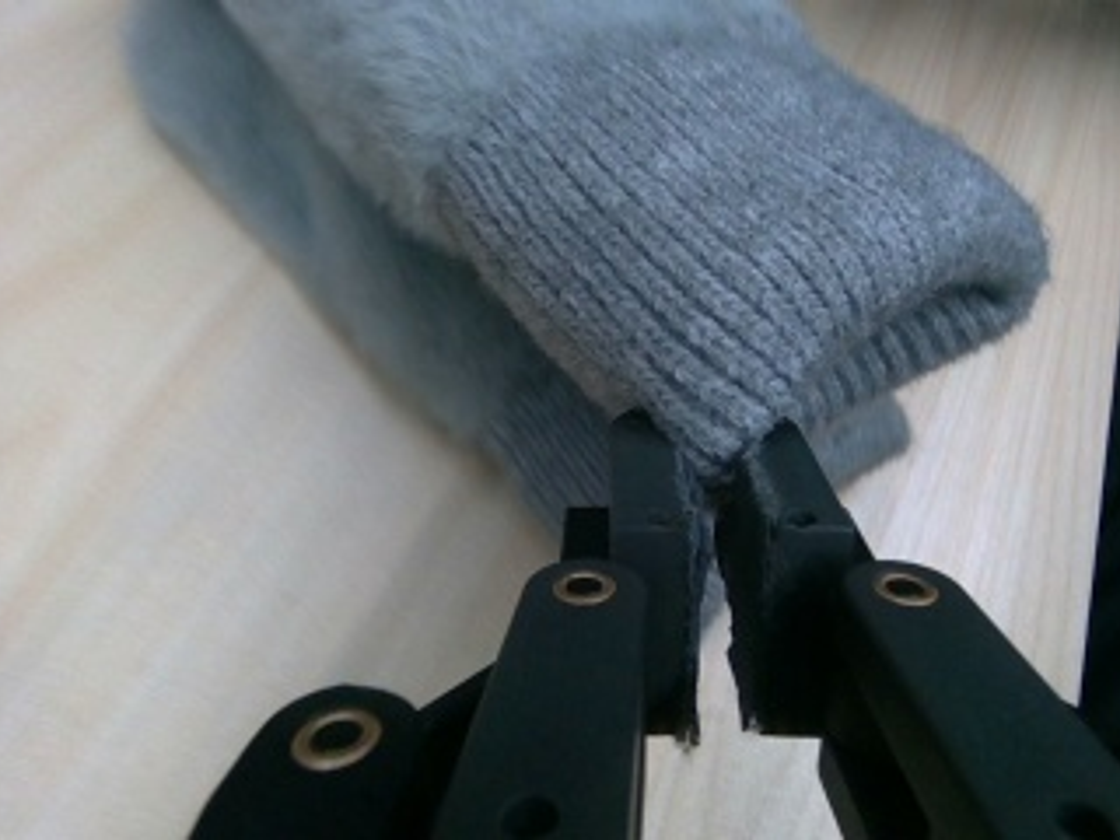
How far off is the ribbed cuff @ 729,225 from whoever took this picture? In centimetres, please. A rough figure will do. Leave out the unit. 11
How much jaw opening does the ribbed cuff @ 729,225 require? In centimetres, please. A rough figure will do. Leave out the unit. 9
